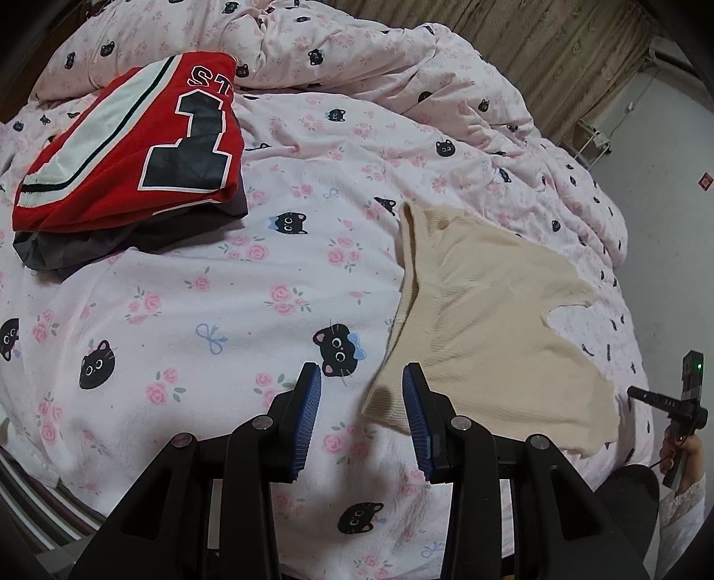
**Tell me how far it is between the spot at pixel (549,180) and the spot at pixel (342,374).
1) 79in 2) 26in 3) 138in 4) 46in**
2

**Say the depth of the spot at pixel (298,399).
1) 7in 2) 4in 3) 2in**
2

**Say which is more distant from the camera: the spot at pixel (209,131) or the spot at pixel (549,180).
1) the spot at pixel (209,131) 2) the spot at pixel (549,180)**
2

**What's the z-distance of the spot at pixel (535,311) from the camera?
1) 3in 2) 10in 3) 1in 4) 5in**
2

**Give me the range from the camera to the spot at pixel (240,235).
1) 7in 2) 3in**
1

**Is the spot at pixel (577,283) or the spot at pixel (342,374) the nearer one?
1) the spot at pixel (577,283) 2) the spot at pixel (342,374)**
2

